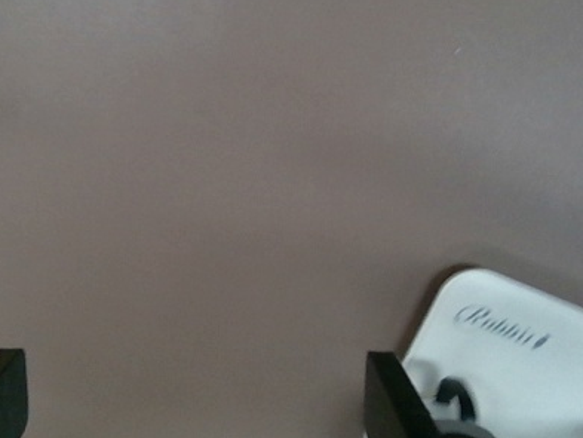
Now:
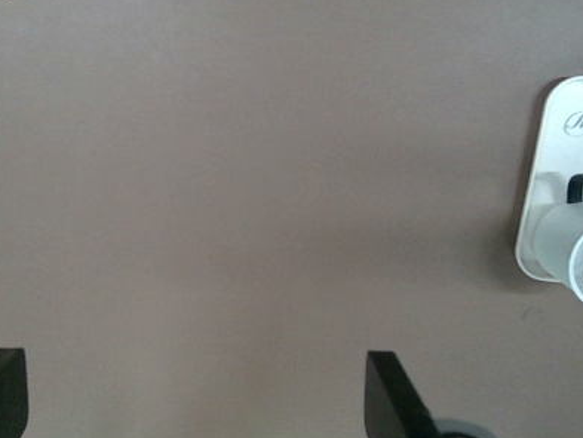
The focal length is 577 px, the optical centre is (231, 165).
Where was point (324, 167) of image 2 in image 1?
[181, 284]
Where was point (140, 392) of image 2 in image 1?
out of view
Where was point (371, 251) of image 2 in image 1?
[210, 388]
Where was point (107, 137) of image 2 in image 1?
out of view
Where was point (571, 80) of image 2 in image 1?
[478, 271]
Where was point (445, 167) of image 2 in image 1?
[315, 322]
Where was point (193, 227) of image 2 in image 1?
[21, 308]
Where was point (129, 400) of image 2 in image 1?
out of view
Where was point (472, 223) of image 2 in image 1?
[328, 390]
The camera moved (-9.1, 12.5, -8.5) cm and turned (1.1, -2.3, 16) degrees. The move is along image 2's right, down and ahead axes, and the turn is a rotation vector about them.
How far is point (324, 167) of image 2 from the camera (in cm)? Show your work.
Match in image 1: (181, 284)
Lens distortion: small
Without the rotation = (181, 284) rotated by (-1.1, 2.3, -16) degrees = (240, 301)
Disparity in y = 301 − 167 = 134 px
Pixels from centre = 301 − 165 = 136 px
Depth = (focal length × move down − pixels from centre × move ahead) ÷ disparity = (577 × 12.5 − 136 × (-8.5)) ÷ 134 = (7212.5 − (-1156)) ÷ 134 = 8368.5 ÷ 134 = 62.5 cm
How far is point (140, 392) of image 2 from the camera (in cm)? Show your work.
Match in image 1: out of view, so can't triangulate
Depth by eye ≈ 67.3 cm
